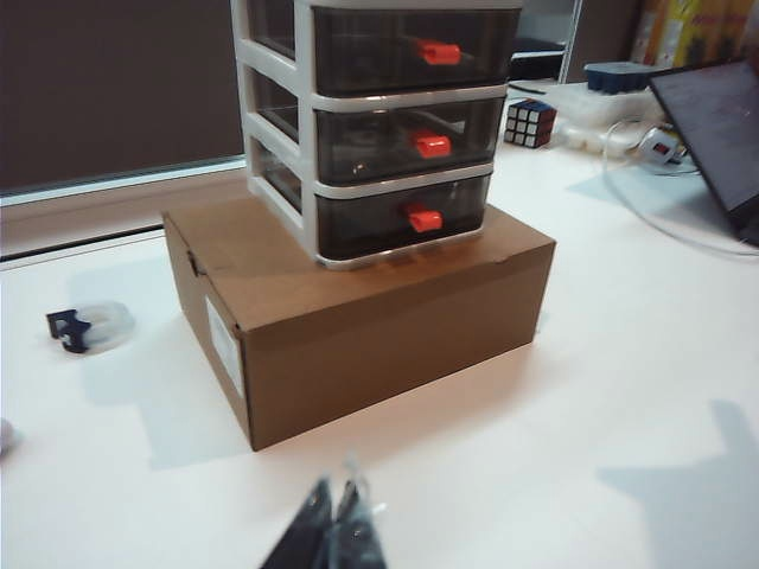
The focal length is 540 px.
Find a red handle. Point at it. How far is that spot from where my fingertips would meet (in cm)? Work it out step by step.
Where the fingertips would meet: pixel (336, 501), depth ≈ 9.5 cm
Red handle: pixel (435, 52), depth ≈ 29.1 cm
Ahead = object depth - fingertip depth = 29.1 - 9.5 = 19.6 cm
Right of the fingertips ≈ 3.4 cm
Down from the fingertips ≈ -16.4 cm
Straight-line distance = sqrt(ahead^2 + right^2 + down^2) = sqrt(19.6^2 + 3.4^2 + (-16.4)^2) = 25.8 cm
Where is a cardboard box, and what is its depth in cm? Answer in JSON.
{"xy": [306, 343], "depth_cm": 30.4}
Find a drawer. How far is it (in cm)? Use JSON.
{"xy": [375, 224], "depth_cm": 33.7}
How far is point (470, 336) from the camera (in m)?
0.384
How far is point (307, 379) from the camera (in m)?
0.318
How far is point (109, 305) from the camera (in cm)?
43.5
